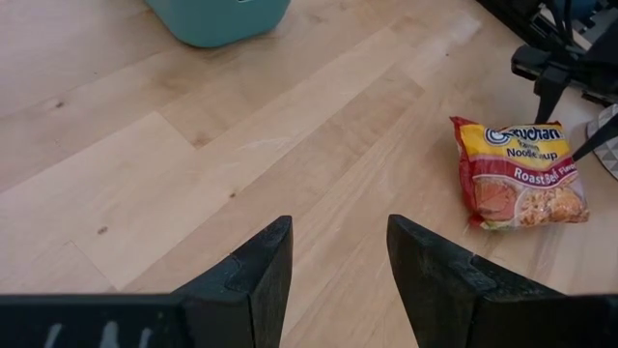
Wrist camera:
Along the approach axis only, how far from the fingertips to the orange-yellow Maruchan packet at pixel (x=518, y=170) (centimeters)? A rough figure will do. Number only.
18

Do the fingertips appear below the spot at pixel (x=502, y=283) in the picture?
no

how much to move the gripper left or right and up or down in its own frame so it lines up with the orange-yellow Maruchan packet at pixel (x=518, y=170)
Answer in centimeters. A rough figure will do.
right 18, down 4

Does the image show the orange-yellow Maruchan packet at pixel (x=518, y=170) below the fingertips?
no

